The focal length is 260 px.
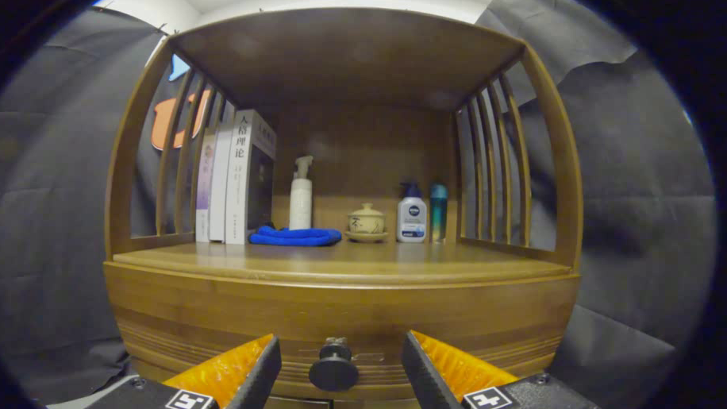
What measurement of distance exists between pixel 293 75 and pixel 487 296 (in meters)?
0.553

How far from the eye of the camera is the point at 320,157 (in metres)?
0.631

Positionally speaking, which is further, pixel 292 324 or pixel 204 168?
pixel 204 168

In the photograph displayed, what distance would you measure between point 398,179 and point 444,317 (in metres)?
0.491

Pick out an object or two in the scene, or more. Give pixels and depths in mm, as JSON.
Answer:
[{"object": "wooden cabinet", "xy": [343, 296], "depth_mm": 182}, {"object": "blue cloth", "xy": [295, 236], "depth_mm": 441}, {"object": "drawer", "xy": [343, 344], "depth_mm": 170}, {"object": "white spray bottle", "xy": [301, 195], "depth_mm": 550}, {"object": "small lidded pot", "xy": [366, 221], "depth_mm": 541}]

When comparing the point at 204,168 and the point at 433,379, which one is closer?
the point at 433,379

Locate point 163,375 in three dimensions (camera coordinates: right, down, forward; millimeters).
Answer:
(-221, 209, 148)

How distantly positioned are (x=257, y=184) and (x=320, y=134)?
243 millimetres

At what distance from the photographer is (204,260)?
217 millimetres

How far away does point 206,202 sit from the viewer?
16.30 inches

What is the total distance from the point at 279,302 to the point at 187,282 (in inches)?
3.49

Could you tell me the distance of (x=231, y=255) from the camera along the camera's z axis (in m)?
0.266

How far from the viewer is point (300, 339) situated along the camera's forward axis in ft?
0.572

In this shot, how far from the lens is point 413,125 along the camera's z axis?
2.119 feet

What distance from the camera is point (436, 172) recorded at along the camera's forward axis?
0.650 meters

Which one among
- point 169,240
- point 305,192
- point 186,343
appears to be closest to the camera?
point 186,343

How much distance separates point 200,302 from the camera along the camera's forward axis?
0.172 metres

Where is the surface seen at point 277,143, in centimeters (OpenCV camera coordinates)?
(-21.8, -18.7, 62.1)
